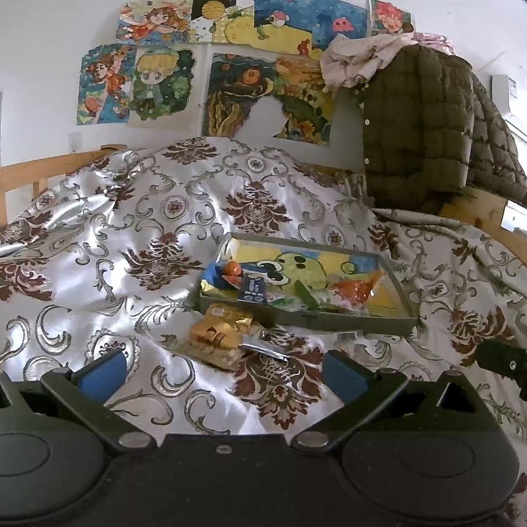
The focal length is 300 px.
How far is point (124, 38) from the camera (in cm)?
91.5
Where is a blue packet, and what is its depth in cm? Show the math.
Position in the image: (253, 289)
Endpoints: (241, 286), (266, 290)
Size in pixels = sqrt((266 - 241)**2 + (290 - 286)**2) = 25 px
True size ~ 4.0 cm
Distance = focal length * true size / size in pixels = 300 * 4.0 / 25 = 48.0 cm
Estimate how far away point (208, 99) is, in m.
1.067
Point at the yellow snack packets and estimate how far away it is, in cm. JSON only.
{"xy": [221, 334], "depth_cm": 34.8}
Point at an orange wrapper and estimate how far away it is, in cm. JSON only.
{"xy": [353, 290], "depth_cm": 44.3}
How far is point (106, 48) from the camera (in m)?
0.943
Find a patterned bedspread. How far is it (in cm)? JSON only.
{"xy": [67, 292], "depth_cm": 37.2}
